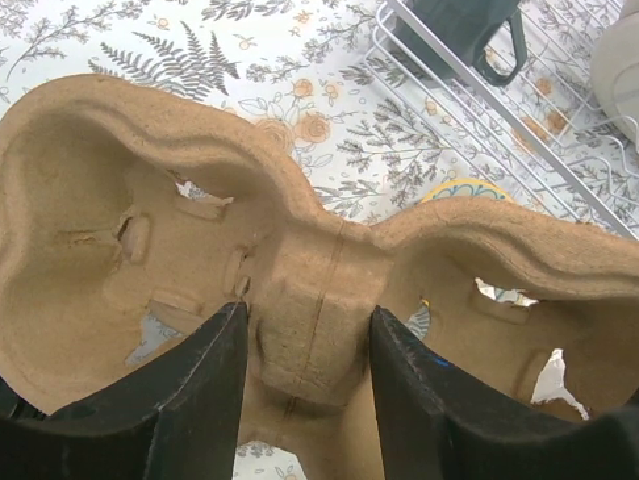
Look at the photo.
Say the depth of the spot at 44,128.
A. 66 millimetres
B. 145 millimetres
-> B
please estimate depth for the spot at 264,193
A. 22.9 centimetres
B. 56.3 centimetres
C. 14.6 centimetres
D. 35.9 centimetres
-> C
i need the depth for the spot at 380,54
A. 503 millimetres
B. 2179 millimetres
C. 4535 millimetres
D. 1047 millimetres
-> A
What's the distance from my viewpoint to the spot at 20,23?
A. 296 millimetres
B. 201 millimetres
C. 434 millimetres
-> C
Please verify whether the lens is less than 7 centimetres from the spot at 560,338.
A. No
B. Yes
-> A
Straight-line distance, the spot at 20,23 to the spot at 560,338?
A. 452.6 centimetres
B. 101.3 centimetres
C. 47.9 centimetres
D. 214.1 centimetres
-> C
